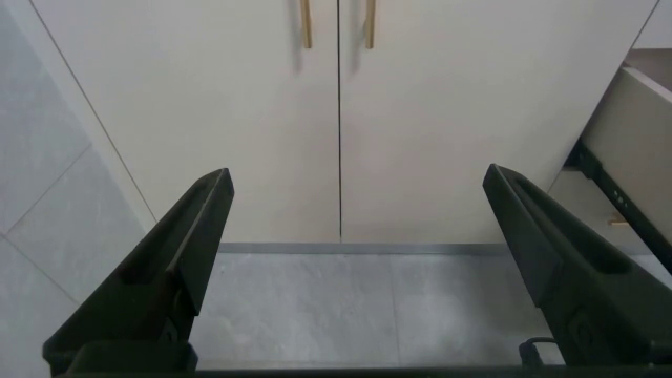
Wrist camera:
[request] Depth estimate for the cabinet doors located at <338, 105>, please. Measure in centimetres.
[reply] 54cm
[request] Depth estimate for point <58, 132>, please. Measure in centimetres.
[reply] 54cm
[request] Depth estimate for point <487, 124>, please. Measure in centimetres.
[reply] 56cm
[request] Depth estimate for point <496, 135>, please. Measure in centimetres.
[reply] 58cm
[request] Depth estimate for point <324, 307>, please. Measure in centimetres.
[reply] 79cm
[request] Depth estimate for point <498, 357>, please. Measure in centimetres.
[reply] 70cm
